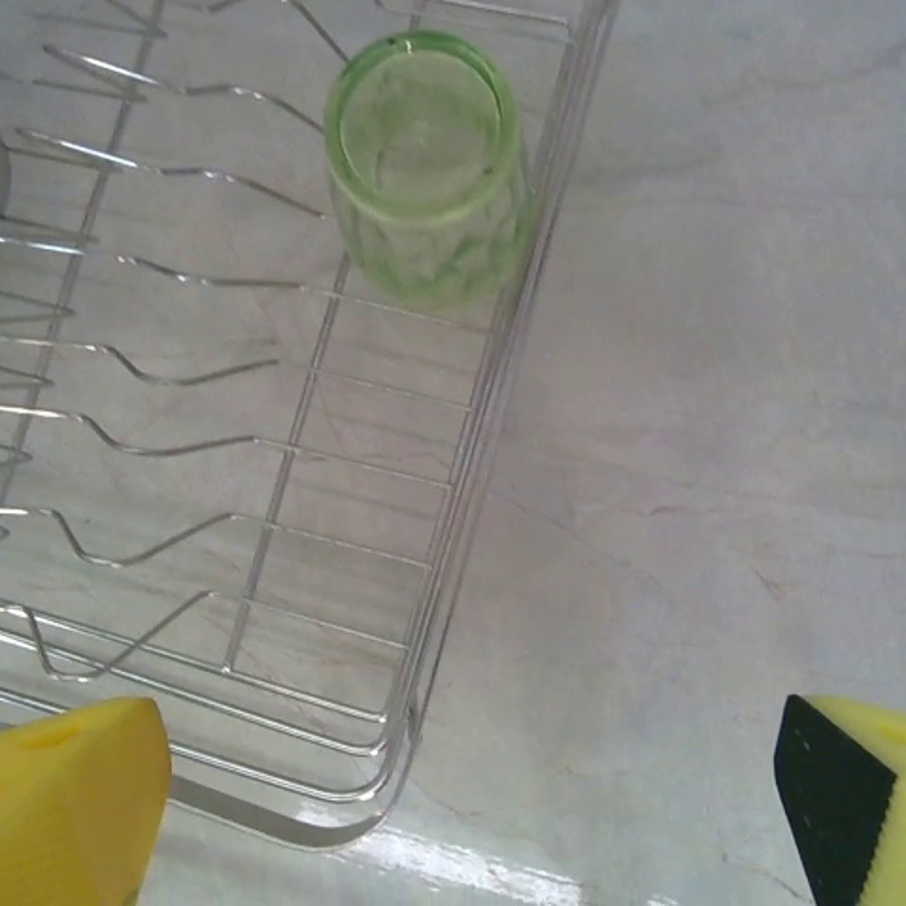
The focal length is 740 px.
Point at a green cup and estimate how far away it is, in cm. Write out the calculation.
Pixel: (421, 123)
Edge pixels: (332, 183), (524, 154)
Size in the image = √((524 − 332)² + (183 − 154)²) = 194 px
True size ≈ 5.5 cm
Distance from the camera = focal length × true size / size in the image = 740 × 5.5 / 194 = 21.0 cm
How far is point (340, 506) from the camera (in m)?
0.304
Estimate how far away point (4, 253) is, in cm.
33.0
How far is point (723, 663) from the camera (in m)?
0.283
